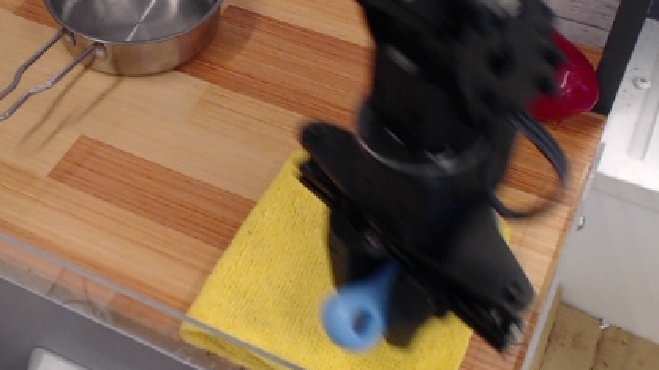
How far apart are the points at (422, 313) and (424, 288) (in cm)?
1.2
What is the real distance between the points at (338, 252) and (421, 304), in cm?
4.1
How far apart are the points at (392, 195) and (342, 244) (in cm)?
4.8
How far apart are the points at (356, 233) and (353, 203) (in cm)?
1.1
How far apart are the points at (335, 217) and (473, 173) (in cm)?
5.7
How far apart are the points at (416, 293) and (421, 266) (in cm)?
1.1
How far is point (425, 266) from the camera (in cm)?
33.3
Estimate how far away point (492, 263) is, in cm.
31.1
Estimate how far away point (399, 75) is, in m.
0.273
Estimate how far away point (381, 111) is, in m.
0.291
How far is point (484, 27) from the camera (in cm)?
23.6
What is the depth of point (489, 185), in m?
0.326
